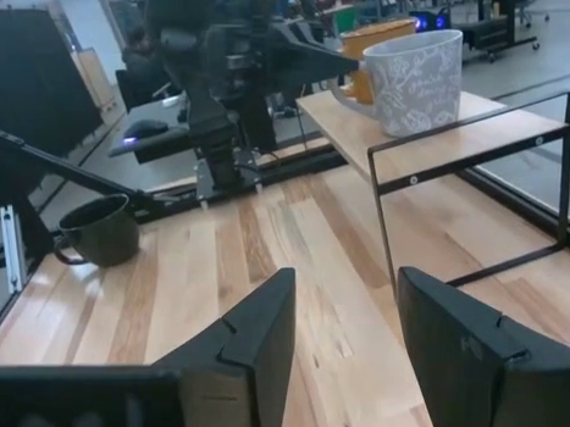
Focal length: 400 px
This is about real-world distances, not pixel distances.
- How far would I have to move to get from pixel (377, 238) to pixel (502, 248) in a straight line? Round it.
- 15 cm
- Of pixel (44, 79) and pixel (4, 222), which has the smaller depth?
- pixel (4, 222)
- Please tell me the depth of pixel (272, 373) as seen from the camera. Round it.
- 7 cm
- How far is pixel (4, 222) to pixel (34, 111)? Round it.
- 348 cm
- Can you tell if pixel (109, 17) is closer to the camera than pixel (377, 238)?
- no
- Give me the range from the camera to pixel (34, 111). Round it.
- 358 cm
